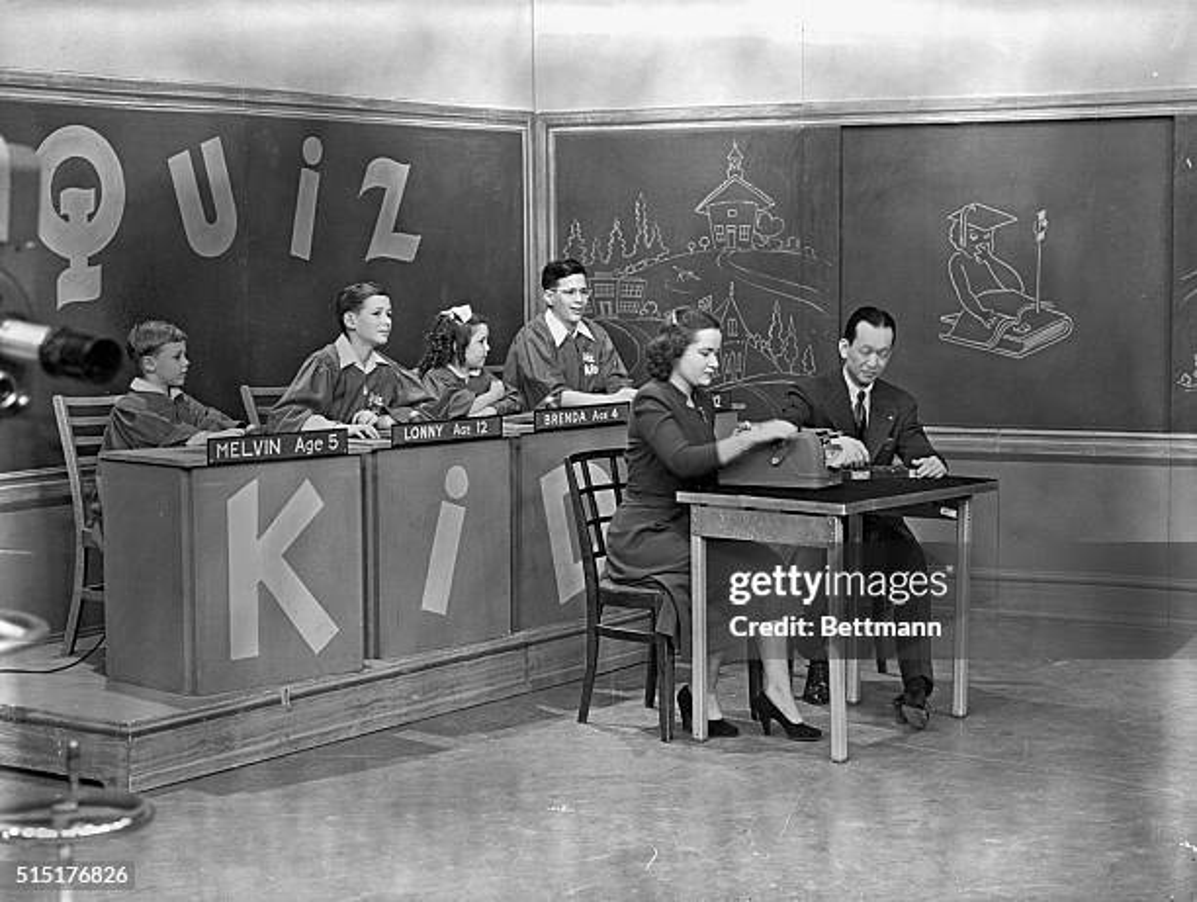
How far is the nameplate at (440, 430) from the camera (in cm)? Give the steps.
Opposite edges: (390, 436), (503, 425)
Real size ≈ 36.8 cm
Apparent size = √((503 - 390)² + (436 - 425)²) = 114 px
Focal length ≈ 2020 px
Distance from the camera = focal length · real size / apparent size = 2020 · 36.8 / 114 = 652.1 cm
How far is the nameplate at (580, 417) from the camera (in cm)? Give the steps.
Opposite edges: (532, 421), (629, 414)
Real size ≈ 34.5 cm
Apparent size = √((629 - 532)² + (421 - 414)²) = 97 px
Distance from the camera = focal length · real size / apparent size = 2020 · 34.5 / 97 = 718.5 cm
